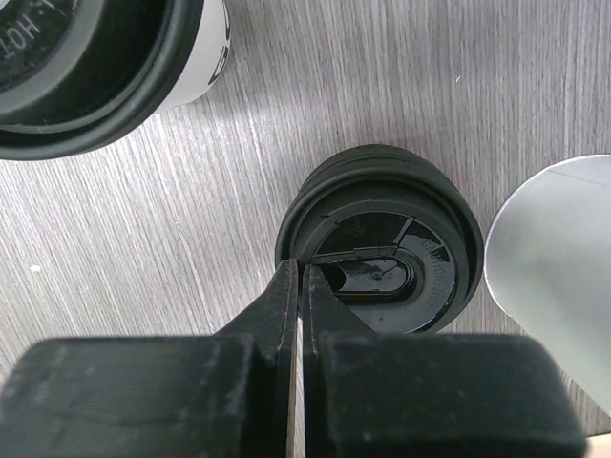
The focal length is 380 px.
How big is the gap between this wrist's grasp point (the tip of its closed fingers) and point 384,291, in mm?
36

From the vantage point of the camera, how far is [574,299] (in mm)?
141

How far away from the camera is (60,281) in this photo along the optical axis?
8.57 inches

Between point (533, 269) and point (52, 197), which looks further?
point (52, 197)

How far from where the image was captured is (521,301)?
0.182 m

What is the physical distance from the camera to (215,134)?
0.191 metres

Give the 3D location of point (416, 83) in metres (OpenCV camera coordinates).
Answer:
(0.054, -0.071, 0.183)

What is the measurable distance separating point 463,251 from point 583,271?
0.046 m

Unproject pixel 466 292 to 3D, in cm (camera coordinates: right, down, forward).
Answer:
(6.3, 2.5, 14.7)

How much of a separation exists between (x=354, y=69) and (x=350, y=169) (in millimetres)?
64

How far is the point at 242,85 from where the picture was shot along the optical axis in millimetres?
184

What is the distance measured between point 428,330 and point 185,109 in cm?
15.4

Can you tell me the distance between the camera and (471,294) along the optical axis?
154 millimetres

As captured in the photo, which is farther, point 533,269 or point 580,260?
point 533,269

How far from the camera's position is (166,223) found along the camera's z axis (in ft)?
0.677

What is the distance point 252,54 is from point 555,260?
0.540 feet

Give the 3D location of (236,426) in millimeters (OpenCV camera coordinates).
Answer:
(-7, 18, 34)

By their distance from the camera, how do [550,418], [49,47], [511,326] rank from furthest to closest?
[511,326], [49,47], [550,418]

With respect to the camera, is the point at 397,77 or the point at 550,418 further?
the point at 397,77

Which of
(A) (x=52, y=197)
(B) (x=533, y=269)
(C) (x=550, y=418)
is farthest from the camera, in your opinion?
(A) (x=52, y=197)

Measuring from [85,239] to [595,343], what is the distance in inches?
9.54

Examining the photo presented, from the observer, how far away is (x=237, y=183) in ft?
0.654

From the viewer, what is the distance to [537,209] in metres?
0.180

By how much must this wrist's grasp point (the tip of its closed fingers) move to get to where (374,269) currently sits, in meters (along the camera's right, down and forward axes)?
(0.030, -0.002, 0.000)

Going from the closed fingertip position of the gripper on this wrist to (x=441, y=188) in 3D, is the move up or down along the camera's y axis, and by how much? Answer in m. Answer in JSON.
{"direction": "up", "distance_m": 0.033}

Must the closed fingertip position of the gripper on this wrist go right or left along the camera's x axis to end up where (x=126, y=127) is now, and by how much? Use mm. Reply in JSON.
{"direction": "left", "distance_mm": 39}

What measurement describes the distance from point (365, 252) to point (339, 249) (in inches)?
0.40
